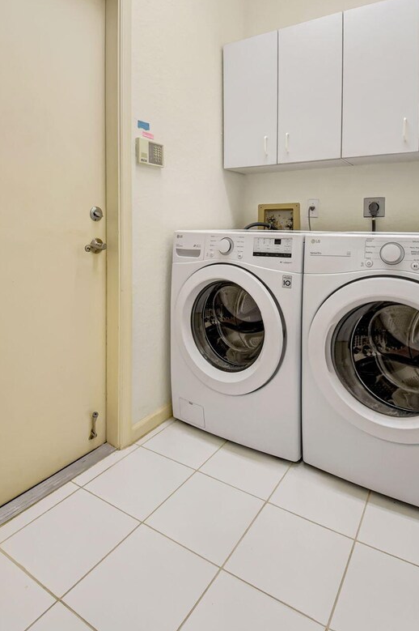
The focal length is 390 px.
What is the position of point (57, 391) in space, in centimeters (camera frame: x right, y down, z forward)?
(-61, 30, 161)

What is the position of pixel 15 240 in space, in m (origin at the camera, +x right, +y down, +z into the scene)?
(-0.68, -0.27, 1.38)

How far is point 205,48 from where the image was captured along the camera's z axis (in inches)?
78.9

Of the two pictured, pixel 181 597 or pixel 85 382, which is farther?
pixel 85 382

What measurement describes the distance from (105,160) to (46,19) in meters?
0.51

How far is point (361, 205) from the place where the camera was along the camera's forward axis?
82.6 inches

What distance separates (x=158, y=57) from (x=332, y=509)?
2.01 meters

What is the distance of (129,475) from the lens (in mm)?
1629

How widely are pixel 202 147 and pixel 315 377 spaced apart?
1350 millimetres

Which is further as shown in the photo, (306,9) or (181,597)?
(306,9)

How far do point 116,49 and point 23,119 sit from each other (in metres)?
0.51

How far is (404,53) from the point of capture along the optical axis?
161 centimetres

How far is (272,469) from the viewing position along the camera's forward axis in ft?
5.49

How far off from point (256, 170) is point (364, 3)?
996 mm

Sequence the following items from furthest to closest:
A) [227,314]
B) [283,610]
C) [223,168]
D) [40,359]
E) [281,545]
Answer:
[223,168]
[227,314]
[40,359]
[281,545]
[283,610]

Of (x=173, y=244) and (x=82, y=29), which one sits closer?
(x=82, y=29)

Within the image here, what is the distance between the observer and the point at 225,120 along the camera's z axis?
7.11ft

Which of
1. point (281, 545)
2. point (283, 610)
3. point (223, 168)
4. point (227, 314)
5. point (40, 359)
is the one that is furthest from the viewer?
point (223, 168)

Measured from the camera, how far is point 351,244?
139 cm

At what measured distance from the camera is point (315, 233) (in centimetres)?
149

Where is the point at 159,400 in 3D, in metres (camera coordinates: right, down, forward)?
(-0.25, 0.43, 2.00)

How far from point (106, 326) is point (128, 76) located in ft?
3.50

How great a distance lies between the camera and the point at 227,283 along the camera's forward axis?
1779mm
